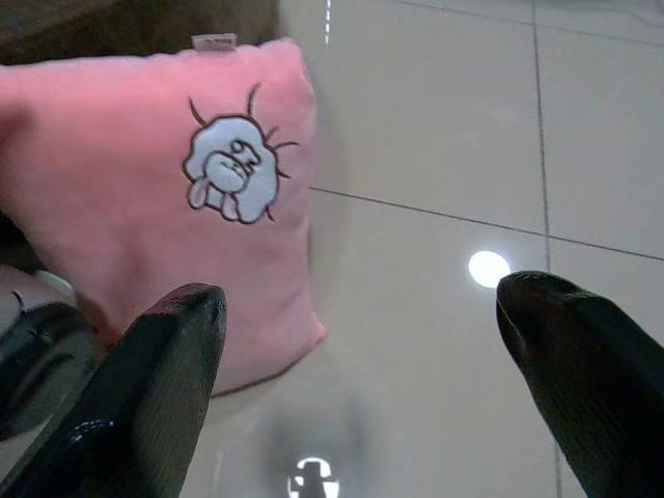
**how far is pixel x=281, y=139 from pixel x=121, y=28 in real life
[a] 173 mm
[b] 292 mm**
a

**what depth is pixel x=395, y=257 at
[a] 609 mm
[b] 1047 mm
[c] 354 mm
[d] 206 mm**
a

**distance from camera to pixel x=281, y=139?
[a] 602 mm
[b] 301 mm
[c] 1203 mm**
b

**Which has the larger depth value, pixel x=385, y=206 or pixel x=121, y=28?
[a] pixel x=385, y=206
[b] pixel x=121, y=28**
a

